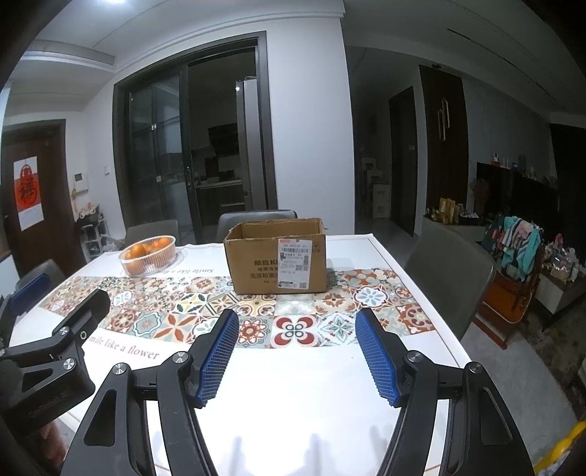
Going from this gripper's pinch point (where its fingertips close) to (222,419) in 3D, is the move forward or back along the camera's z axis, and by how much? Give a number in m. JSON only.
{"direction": "forward", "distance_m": 0.121}

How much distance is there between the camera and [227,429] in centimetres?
23.4

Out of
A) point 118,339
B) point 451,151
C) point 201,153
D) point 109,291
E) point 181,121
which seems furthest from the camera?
point 201,153

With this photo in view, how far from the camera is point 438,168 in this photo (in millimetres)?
2154

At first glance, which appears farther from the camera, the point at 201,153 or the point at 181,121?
the point at 201,153

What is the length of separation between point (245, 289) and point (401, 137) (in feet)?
10.962

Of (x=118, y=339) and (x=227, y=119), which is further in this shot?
(x=227, y=119)

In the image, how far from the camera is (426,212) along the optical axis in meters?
2.362

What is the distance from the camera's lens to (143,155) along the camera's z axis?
160.3 cm

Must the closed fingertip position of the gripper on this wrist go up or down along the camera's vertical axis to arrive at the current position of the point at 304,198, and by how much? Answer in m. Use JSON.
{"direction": "up", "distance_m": 0.440}

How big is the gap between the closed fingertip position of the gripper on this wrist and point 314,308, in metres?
0.377

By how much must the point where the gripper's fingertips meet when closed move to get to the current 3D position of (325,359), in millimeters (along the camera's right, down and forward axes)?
(49, 147, 227)

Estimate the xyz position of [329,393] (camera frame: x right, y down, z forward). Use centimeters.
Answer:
(5.0, 21.4, 29.1)

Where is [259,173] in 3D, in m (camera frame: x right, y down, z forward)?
(-0.292, -0.625, 1.710)

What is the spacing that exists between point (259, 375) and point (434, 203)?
9.097ft

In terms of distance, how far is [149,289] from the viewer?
1.948ft

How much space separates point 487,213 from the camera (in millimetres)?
2101

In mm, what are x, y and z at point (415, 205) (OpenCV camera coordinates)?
(1604, -631, 2692)

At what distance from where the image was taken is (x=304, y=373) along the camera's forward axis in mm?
331

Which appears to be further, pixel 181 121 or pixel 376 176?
pixel 376 176

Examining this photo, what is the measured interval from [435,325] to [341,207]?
4.556 feet

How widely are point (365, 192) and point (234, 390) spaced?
382.8cm

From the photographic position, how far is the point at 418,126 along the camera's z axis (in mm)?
2208

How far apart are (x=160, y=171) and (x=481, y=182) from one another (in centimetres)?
349.0

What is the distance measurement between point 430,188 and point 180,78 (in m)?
2.858

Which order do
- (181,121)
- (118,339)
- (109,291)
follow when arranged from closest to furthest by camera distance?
(118,339) → (109,291) → (181,121)

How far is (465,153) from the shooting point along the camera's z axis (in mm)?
2033
